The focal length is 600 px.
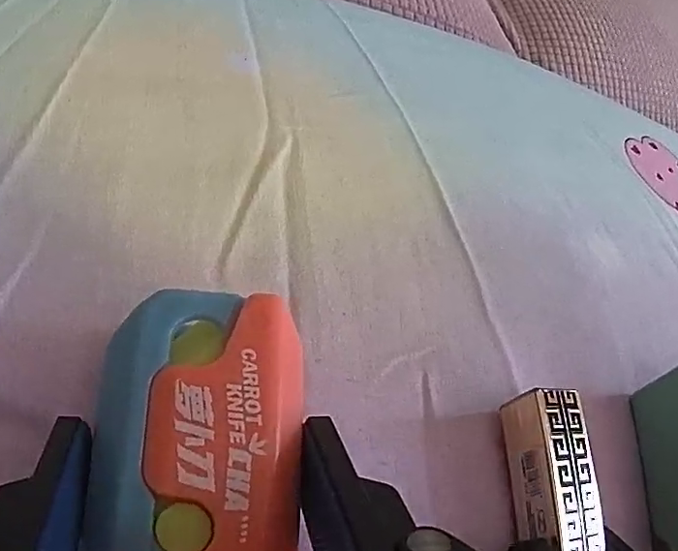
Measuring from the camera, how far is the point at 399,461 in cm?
14.7

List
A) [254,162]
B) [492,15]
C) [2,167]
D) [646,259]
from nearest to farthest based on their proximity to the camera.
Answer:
[2,167] < [254,162] < [646,259] < [492,15]

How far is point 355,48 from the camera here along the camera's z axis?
238mm

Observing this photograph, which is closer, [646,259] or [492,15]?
[646,259]

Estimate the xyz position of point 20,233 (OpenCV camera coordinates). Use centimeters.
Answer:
(-8.1, -1.1, 13.6)

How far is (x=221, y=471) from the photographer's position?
4.06 inches

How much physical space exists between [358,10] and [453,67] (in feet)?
0.171

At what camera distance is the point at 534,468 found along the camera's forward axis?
148 mm

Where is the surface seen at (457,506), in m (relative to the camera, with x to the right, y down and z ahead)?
(0.034, 0.059, 0.147)

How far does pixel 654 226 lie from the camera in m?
0.254

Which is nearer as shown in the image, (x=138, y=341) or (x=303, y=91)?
(x=138, y=341)

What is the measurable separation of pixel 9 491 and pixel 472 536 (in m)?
0.114

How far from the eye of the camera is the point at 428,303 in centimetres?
17.6

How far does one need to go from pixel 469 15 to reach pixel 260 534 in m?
0.349

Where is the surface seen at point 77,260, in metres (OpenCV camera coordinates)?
(-0.065, -0.004, 0.140)

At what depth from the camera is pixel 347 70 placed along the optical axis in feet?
0.740

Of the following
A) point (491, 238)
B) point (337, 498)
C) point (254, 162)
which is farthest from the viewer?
point (491, 238)

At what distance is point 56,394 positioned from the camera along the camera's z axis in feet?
0.397

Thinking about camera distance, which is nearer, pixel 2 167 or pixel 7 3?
pixel 2 167

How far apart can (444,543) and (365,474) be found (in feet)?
0.202

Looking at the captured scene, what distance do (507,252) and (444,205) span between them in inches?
1.07

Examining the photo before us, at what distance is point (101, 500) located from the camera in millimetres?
98

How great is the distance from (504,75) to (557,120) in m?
0.034
